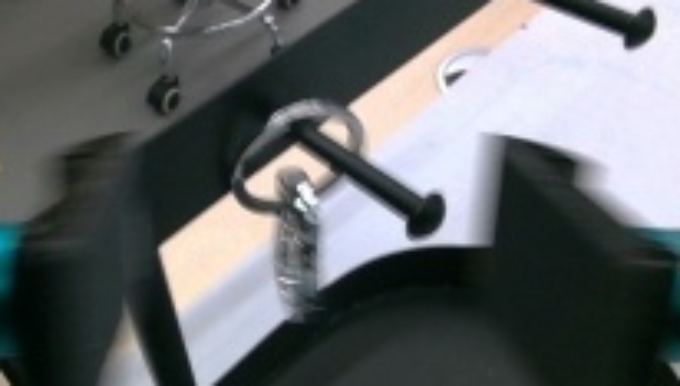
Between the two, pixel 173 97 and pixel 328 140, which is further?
pixel 173 97

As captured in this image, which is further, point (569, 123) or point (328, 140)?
point (569, 123)

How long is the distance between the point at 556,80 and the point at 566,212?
0.356 meters

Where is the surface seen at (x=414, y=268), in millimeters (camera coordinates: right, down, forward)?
(31, 32, 319)

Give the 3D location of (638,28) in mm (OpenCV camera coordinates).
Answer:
(59, -34, 152)

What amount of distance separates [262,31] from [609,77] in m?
1.112

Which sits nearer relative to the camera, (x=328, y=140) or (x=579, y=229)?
(x=579, y=229)

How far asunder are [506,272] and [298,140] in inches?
2.27

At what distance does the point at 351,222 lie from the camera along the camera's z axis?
1.178 ft

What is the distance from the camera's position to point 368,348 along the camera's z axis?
313 millimetres

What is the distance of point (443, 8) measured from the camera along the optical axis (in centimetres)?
17.2

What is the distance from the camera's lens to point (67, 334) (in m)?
0.073

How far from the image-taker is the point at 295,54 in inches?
5.62

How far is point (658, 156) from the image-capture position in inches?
15.12

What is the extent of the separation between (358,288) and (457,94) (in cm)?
15.2

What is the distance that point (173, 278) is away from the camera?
352 mm

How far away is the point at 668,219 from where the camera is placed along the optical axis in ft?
1.180

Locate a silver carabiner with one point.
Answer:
(295, 153)
